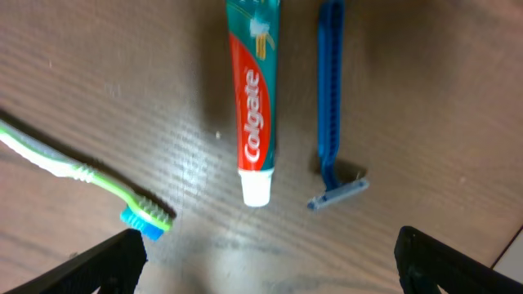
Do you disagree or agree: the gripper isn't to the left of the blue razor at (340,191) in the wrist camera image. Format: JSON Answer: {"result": "disagree"}
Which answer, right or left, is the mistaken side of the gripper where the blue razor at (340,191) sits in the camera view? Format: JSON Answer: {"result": "left"}
